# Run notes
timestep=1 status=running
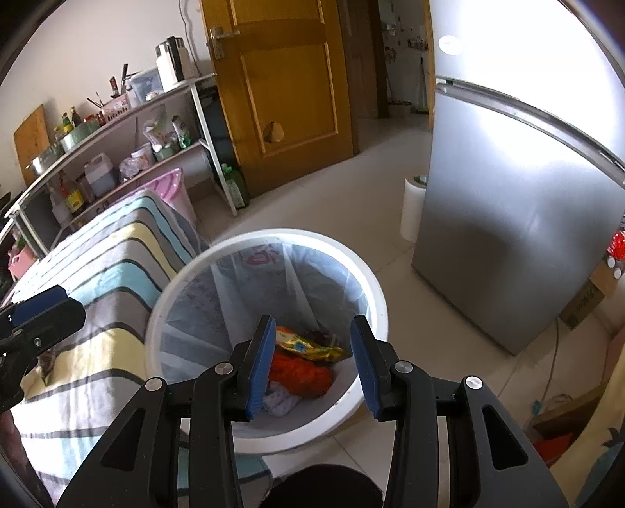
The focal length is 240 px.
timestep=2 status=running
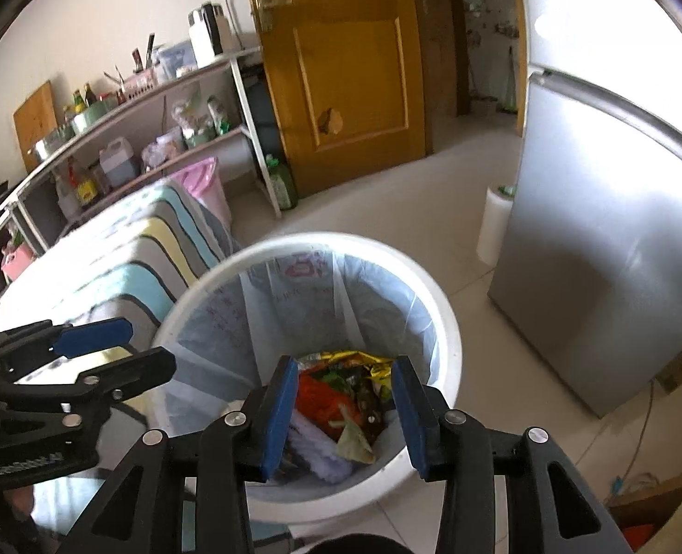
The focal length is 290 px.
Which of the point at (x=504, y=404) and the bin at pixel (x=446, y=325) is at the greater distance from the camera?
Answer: point at (x=504, y=404)
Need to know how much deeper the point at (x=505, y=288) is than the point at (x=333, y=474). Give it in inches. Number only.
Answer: 17.5
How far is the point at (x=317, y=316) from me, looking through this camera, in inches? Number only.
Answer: 12.5
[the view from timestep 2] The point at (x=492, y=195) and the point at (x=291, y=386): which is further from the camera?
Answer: point at (x=492, y=195)
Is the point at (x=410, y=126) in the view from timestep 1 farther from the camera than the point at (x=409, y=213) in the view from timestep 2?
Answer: Yes
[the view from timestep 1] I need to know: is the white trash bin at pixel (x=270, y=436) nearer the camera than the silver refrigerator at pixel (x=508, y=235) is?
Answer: Yes
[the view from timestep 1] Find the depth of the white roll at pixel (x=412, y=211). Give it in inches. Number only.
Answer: 31.1
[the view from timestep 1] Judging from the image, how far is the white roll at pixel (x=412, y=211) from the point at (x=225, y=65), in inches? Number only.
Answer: 40.9
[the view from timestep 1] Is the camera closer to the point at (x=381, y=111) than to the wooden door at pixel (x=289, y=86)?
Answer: No
